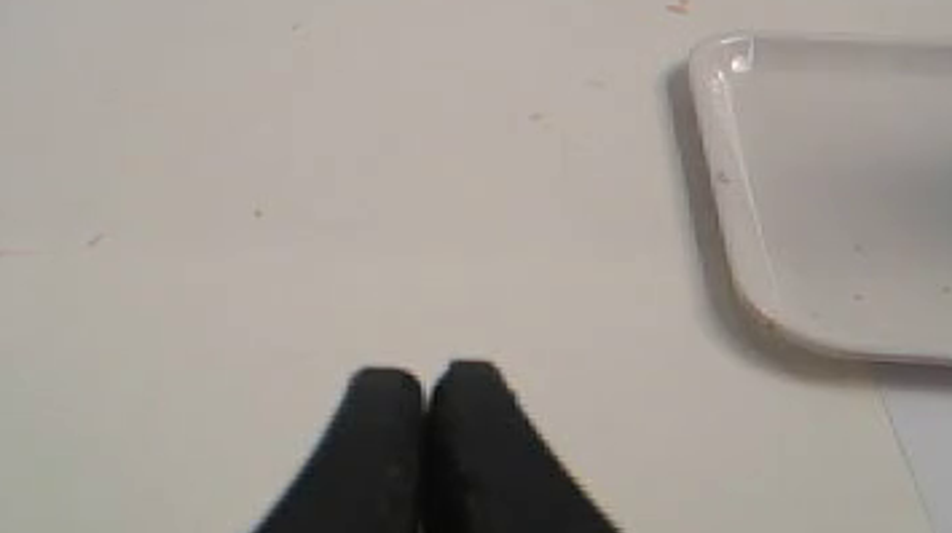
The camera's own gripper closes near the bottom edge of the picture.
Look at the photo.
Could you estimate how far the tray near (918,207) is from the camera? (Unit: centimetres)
47.0

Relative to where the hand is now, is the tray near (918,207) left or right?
right

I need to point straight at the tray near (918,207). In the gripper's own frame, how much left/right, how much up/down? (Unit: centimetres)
right 17.6 and down 10.9

